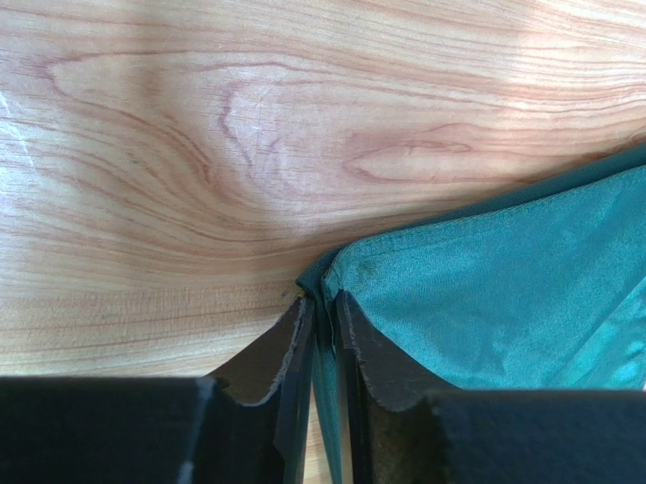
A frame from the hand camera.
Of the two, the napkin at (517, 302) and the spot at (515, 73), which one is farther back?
the napkin at (517, 302)
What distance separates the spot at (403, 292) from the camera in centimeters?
about 16.8 cm
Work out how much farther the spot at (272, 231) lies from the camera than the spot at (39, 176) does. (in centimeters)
about 3.2 cm
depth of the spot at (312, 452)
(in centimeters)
about 18.7 cm
